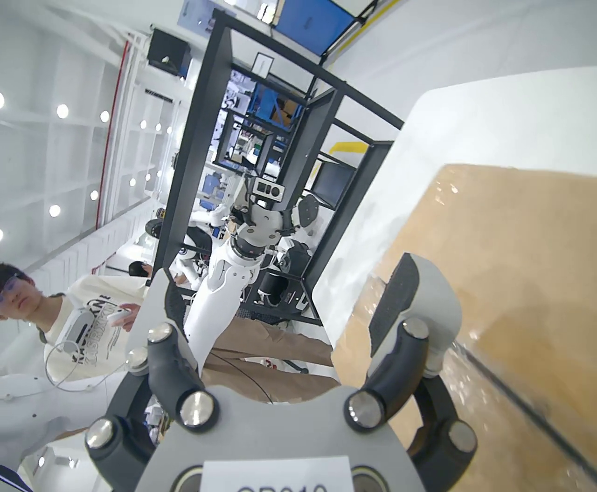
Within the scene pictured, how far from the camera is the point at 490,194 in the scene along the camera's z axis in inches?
6.30

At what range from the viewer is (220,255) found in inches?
17.67

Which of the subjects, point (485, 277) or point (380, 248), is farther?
point (380, 248)

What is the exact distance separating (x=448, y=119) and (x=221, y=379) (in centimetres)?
98.9

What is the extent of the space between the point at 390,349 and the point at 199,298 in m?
0.490

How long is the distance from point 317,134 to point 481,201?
1.820 feet

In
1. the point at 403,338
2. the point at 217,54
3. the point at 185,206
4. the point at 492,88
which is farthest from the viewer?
the point at 185,206

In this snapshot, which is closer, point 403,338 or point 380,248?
point 403,338

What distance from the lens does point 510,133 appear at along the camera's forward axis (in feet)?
0.970

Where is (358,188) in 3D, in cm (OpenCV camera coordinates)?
(29.6, -22.9, 97.5)

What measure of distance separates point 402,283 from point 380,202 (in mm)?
483

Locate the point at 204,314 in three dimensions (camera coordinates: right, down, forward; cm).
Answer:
(-18.3, 15.6, 48.0)

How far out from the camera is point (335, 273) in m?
0.615

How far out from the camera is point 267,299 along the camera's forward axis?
1.537 m

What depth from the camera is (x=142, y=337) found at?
80 millimetres

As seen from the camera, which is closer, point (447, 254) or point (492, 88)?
point (447, 254)

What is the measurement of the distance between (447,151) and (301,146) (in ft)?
1.621

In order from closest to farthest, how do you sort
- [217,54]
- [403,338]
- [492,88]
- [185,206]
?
[403,338] → [492,88] → [217,54] → [185,206]

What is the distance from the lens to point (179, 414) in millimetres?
57

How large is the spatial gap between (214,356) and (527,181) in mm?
939

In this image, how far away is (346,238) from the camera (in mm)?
619

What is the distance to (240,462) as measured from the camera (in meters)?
0.049

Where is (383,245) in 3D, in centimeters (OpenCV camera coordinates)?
(19.8, 1.0, 47.8)
